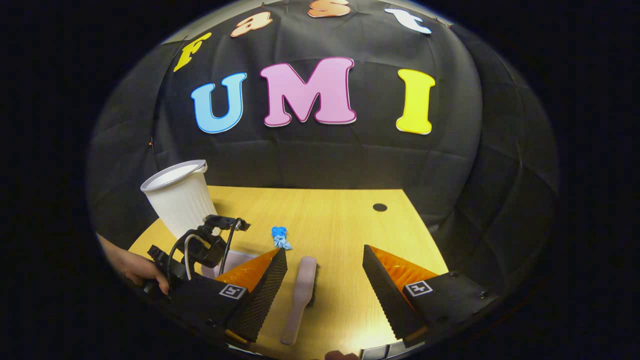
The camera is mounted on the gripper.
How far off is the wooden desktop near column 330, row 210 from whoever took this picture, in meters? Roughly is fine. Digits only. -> 0.55
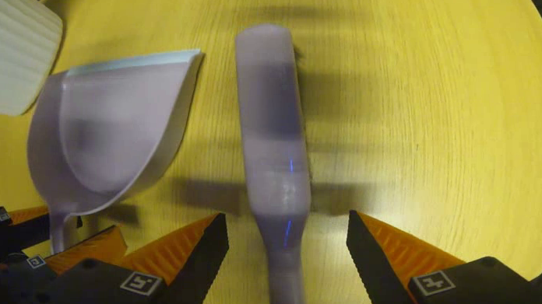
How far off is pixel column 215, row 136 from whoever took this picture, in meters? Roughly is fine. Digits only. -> 0.19
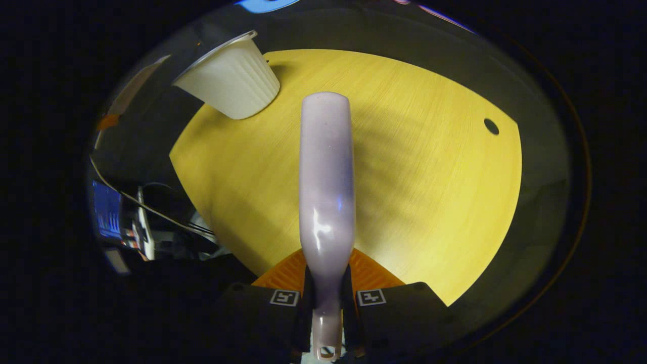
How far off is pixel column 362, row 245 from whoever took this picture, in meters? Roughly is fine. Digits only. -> 0.16
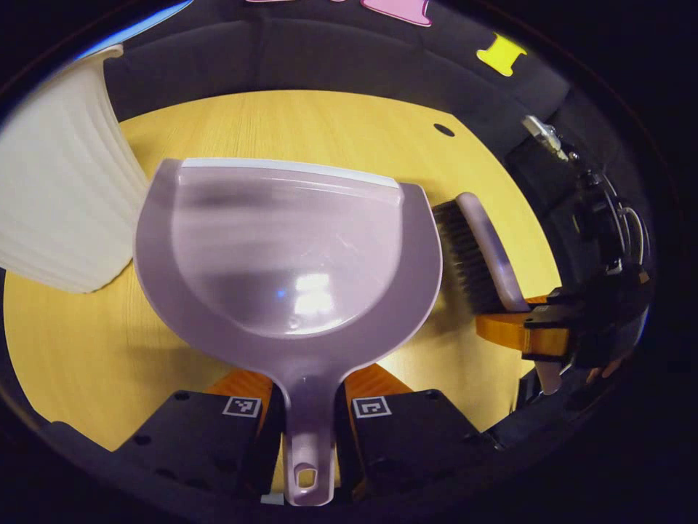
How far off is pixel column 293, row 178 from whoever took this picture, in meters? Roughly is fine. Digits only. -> 0.16
